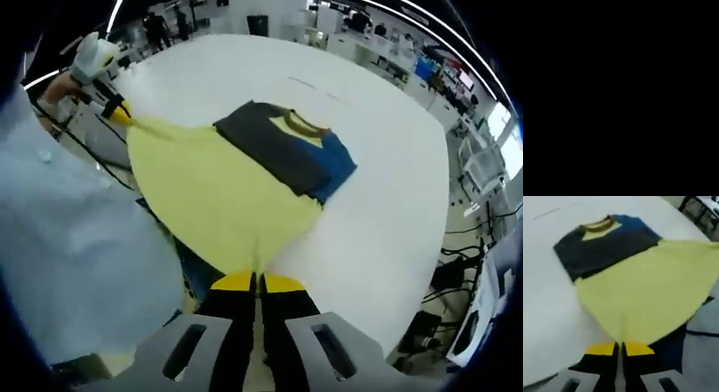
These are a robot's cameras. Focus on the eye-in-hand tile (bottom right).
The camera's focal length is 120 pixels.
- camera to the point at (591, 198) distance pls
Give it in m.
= 0.457
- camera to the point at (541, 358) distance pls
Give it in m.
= 0.214
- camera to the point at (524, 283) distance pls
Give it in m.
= 0.267
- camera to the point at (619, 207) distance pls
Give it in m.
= 0.446
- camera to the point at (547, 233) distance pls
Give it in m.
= 0.338
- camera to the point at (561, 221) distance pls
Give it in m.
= 0.368
